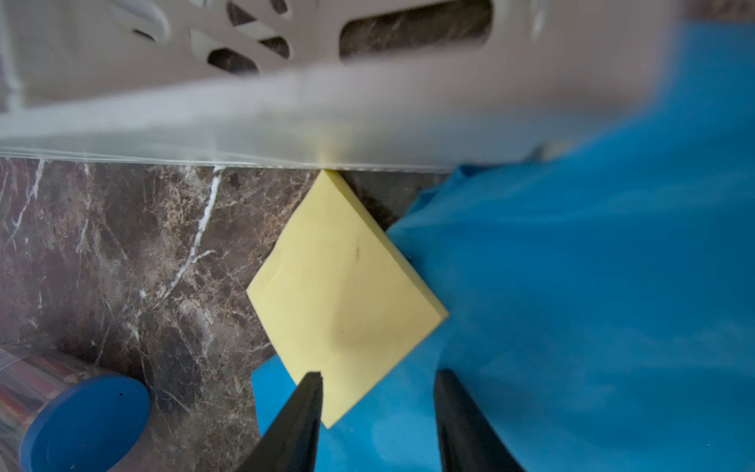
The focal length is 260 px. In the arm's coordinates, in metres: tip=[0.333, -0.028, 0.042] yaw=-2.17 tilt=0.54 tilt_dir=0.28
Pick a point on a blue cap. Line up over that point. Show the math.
Blue cap: at (87, 428)
Spot straight below the gripper: (384, 374)
Error right in the picture ~ -0.230 m
Error up in the picture ~ -0.096 m
Picture right, in the arm's axes = (cos(yaw), sin(yaw)) = (cos(-2.17), sin(-2.17)) = (-0.564, -0.826)
Picture up, in the arm's axes = (-sin(yaw), cos(yaw)) = (0.826, -0.564)
Move = error right * picture right + error up * picture up = -0.230 * (-0.564, -0.826) + (-0.096) * (0.826, -0.564) = (0.050, 0.244) m
Goal = tip + move = (0.333, -0.028) + (0.050, 0.244) = (0.383, 0.216) m
Length of the move = sqrt(0.050**2 + 0.244**2) = 0.249 m
Already lined up (within 0.02 m)? 0.249 >= 0.02, so no
